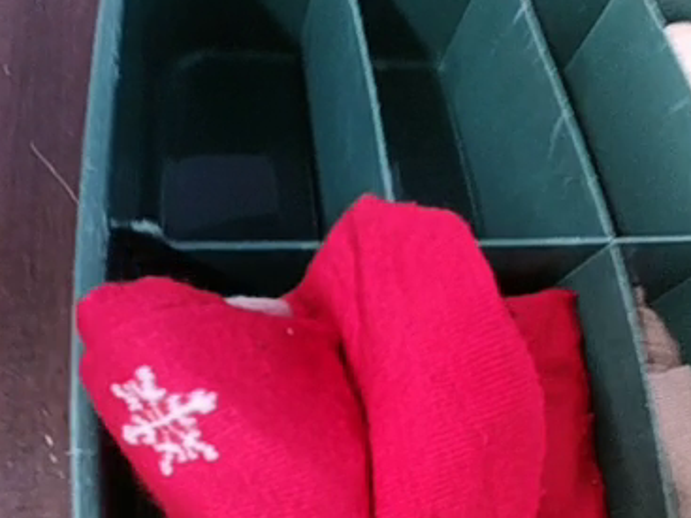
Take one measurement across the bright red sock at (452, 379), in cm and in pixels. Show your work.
Real size ≈ 2.3 cm
Opposite edges: (365, 407), (528, 355)
Apparent size = √((528 - 365)² + (407 - 355)²) = 171 px
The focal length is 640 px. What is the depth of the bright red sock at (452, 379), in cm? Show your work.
Distance from the camera = focal length × real size / apparent size = 640 × 2.3 / 171 = 8.6 cm
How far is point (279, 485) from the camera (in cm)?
7.4
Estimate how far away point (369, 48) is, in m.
0.24
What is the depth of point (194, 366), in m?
0.08
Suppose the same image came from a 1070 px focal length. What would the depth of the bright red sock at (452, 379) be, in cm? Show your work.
Distance from the camera = focal length × real size / apparent size = 1070 × 2.3 / 171 = 14.4 cm
